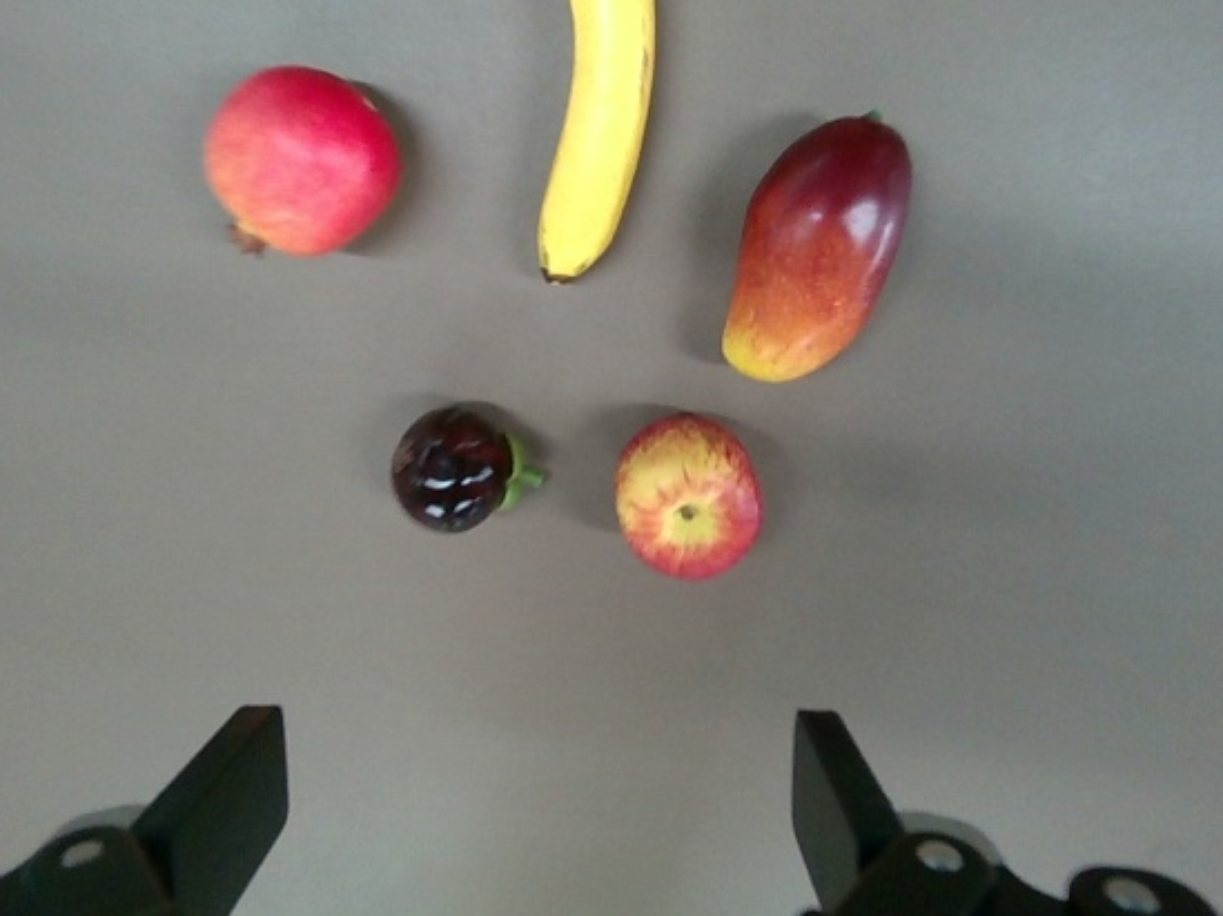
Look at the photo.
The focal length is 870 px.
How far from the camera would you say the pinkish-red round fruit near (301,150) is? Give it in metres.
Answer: Depth: 0.350 m.
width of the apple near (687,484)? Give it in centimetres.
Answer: Close to 6.7 cm.
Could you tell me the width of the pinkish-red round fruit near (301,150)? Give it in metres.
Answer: 0.077 m, roughly.
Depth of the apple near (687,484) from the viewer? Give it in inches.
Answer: Roughly 15.5 in.
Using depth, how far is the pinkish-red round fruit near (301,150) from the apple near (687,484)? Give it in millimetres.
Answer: Around 217 mm, point to point.
